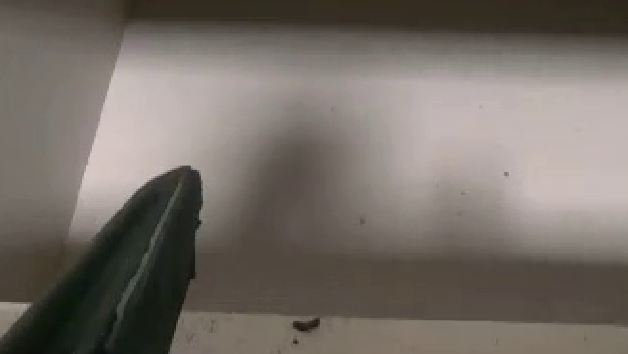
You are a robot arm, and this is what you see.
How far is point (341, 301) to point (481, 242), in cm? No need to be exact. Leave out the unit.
7
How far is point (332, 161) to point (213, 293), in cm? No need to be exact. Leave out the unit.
8
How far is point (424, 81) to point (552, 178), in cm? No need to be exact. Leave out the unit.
9
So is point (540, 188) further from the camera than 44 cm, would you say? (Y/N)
N
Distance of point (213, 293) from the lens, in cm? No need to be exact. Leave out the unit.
28
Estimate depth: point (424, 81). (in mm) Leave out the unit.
336
